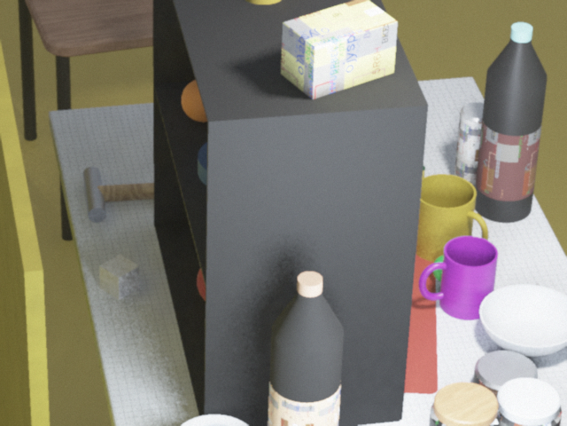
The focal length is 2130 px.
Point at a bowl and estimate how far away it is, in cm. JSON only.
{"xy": [526, 319], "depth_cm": 299.7}
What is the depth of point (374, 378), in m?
2.77
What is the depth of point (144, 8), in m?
4.17
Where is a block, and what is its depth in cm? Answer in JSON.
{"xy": [119, 277], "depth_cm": 299.0}
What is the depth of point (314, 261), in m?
2.64
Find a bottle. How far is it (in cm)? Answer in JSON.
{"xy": [306, 359], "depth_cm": 256.3}
